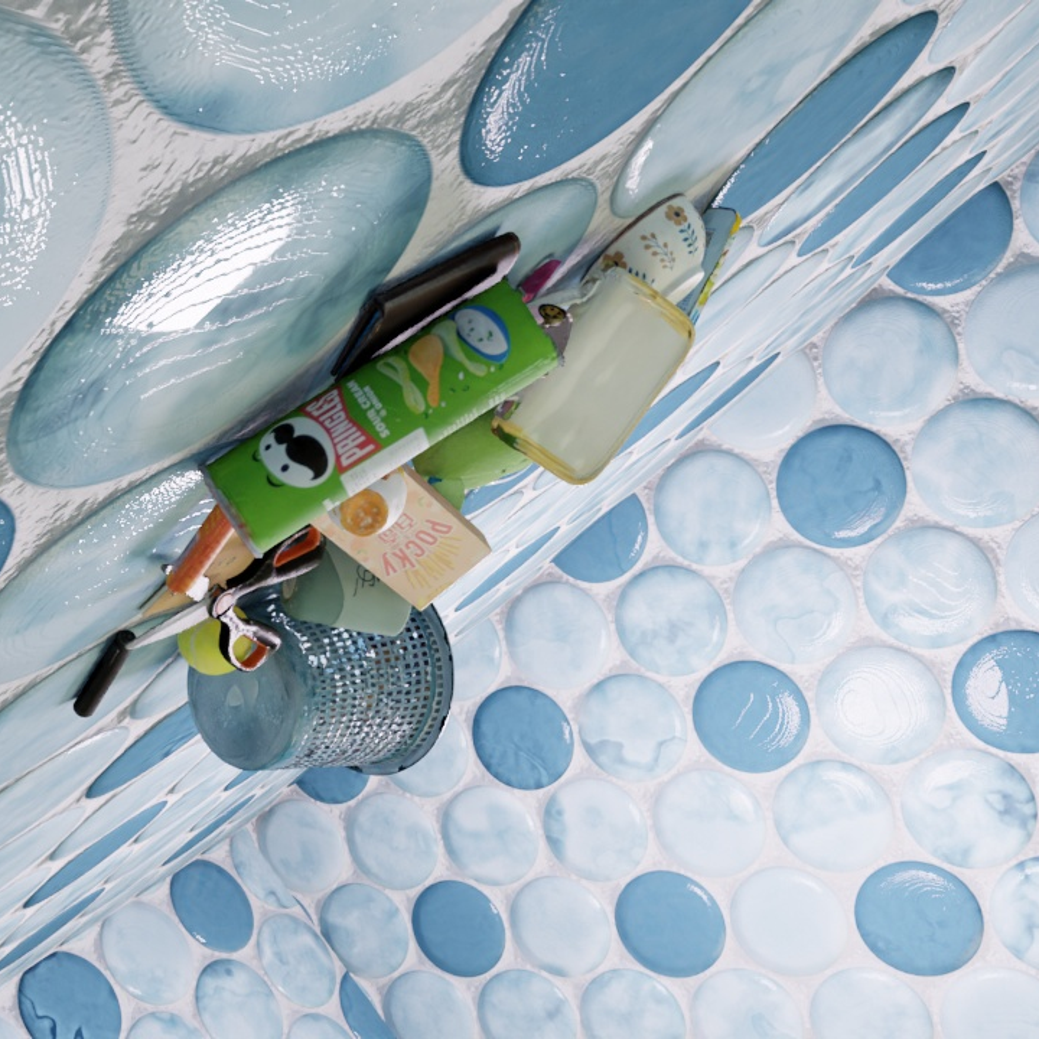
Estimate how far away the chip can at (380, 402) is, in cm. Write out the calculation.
Edge pixels: (225, 515), (538, 316)
True size across the line of sight ≈ 23.8 cm
Size in the image = √((538 - 225)² + (515 - 316)²) = 371 px
Focal length ≈ 1320 px
Depth = focal length · true size / size in the image = 1320 · 23.8 / 371 = 84.7 cm
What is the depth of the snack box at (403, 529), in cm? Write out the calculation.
Edge pixels: (354, 493), (453, 583)
True size across the line of sight ≈ 11.1 cm
Size in the image = √((453 - 354)² + (583 - 493)²) = 134 px
Depth = focal length · true size / size in the image = 1320 · 11.1 / 134 = 109.3 cm
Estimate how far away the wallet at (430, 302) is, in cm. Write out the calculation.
Edge pixels: (336, 359), (520, 244)
True size across the line of sight ≈ 14.2 cm
Size in the image = √((520 - 336)² + (359 - 244)²) = 217 px
Depth = focal length · true size / size in the image = 1320 · 14.2 / 217 = 86.4 cm
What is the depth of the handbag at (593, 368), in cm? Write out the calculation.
Edge pixels: (658, 293), (538, 466)
True size across the line of sight ≈ 16.5 cm
Size in the image = √((658 - 538)² + (466 - 293)²) = 211 px
Depth = focal length · true size / size in the image = 1320 · 16.5 / 211 = 103.2 cm
